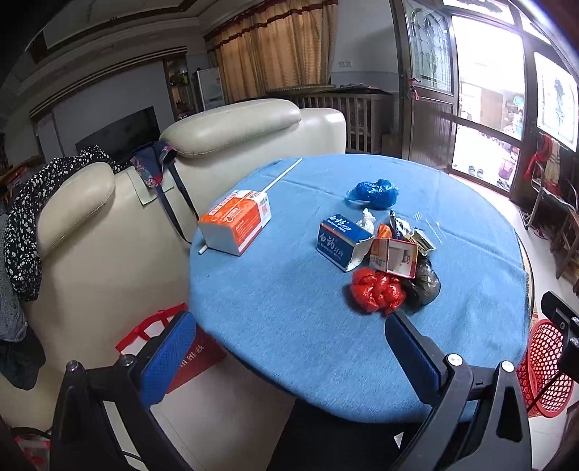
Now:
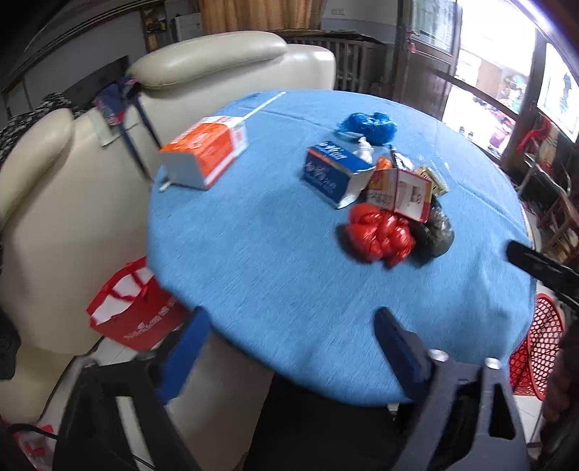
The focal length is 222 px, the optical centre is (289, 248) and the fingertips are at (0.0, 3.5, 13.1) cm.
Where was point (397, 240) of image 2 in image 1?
[389, 294]
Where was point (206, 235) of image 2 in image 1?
[240, 294]
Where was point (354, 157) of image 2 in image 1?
[358, 228]
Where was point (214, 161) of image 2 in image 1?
[244, 233]
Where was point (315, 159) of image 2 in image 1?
[326, 231]
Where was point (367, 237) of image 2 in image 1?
[366, 294]
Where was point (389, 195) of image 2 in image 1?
[382, 260]
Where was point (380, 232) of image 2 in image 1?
[375, 290]
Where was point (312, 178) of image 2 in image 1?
[325, 247]
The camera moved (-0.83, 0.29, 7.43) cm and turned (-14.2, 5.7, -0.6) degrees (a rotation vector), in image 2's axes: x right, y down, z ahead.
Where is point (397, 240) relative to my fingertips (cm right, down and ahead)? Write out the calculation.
Match in image 1: (389, 294)
Lens distortion: small
With the camera's turn undone = (389, 294) rotated by (14.2, -5.7, 0.6) degrees = (362, 238)
Shift in x = 362 − 397 = -35 px
Pixels from centre = 362 − 289 = 73 px
Depth = (focal length × move right − pixels from centre × move ahead) ÷ shift = (222 × (-0.83) − 73 × 7.43) ÷ (-35) = (-184.26 − 542.39) ÷ (-35) = -726.65 ÷ (-35) = 20.8 cm
Right of the camera ≈ 11.1 cm
Down from the camera ≈ -0.8 cm
From the fingertips = (right, down, depth) − fingertips = (11.1, -0.8, 20.8) − (0.0, 3.5, 13.1) = (11.1, -4.3, 7.7) cm
Would the fingertips close on that exact spot? no
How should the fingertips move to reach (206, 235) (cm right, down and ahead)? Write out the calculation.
Match in image 1: (240, 294)
Lens distortion: too large to triangulate
Depth by eye ≈ 25.8 cm
Right of the camera ≈ -10.1 cm
Down from the camera ≈ -1.6 cm
From the fingertips = (right, down, depth) − fingertips = (-10.1, -1.6, 25.8) − (0.0, 3.5, 13.1) = (-10.1, -5.1, 12.7) cm
Would the fingertips close on that exact spot? no
